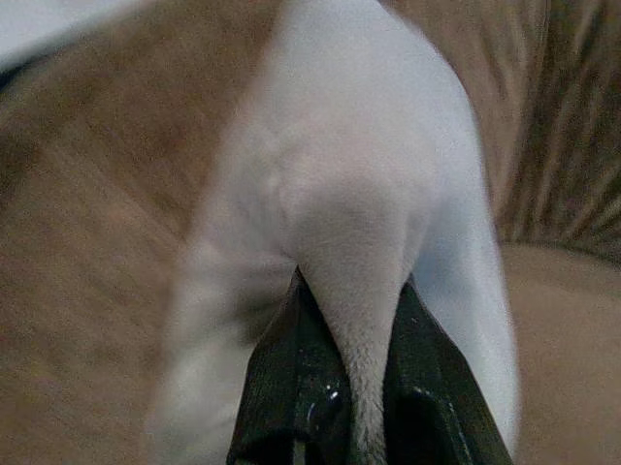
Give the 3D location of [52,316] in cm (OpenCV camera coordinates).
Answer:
(-15.7, 5.1, 23.6)

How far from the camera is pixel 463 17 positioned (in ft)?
1.207

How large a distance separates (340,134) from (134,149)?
244 millimetres

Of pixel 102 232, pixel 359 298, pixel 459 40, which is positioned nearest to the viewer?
pixel 359 298

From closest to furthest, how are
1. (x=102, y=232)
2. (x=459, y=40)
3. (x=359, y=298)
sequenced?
(x=359, y=298) < (x=102, y=232) < (x=459, y=40)

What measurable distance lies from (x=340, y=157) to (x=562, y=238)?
1.649 feet

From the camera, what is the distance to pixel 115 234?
26.9 centimetres

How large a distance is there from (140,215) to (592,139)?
1.431ft

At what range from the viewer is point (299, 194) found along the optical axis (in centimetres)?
7.5

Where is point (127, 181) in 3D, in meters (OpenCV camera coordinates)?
(-0.132, -0.036, 0.279)

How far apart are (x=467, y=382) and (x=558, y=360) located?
45.5 cm

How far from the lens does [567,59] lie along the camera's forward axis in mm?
384

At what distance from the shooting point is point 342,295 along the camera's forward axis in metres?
0.065

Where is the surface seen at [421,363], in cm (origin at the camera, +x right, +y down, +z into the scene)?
(1.6, 2.0, 6.0)

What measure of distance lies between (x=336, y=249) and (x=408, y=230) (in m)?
0.014

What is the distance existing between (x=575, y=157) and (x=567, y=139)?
0.023 metres

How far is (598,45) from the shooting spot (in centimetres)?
37.6

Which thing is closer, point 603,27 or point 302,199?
point 302,199

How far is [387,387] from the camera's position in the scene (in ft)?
0.196

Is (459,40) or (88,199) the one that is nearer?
(88,199)

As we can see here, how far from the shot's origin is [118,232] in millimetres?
270

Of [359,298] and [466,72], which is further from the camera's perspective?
[466,72]

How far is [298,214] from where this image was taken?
7.2cm
